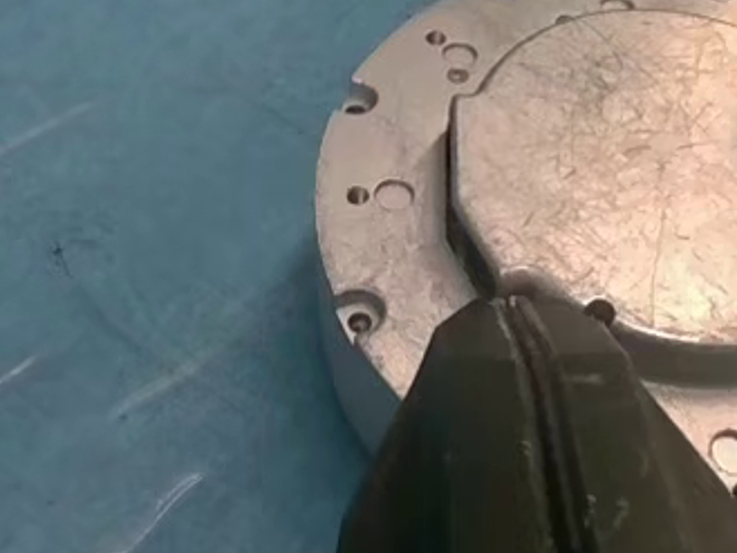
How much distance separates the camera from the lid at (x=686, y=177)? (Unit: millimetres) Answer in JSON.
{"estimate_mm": 117}
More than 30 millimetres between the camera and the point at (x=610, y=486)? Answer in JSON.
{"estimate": true}
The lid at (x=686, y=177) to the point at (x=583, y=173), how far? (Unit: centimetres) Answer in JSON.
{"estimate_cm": 1.4}
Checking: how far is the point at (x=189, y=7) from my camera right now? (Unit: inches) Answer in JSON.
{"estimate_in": 7.4}
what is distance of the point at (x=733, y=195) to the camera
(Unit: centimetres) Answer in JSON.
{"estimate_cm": 11.6}
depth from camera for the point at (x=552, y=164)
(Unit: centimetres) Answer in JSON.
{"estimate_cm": 11.8}
